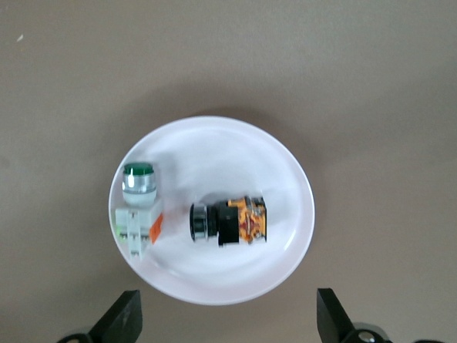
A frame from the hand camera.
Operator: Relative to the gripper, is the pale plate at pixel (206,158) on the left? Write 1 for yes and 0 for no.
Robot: 1
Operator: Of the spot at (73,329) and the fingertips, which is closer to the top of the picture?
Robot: the fingertips
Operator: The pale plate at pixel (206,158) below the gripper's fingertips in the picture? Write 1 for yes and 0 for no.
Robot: 0
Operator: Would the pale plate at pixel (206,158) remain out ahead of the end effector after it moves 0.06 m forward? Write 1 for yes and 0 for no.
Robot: 1
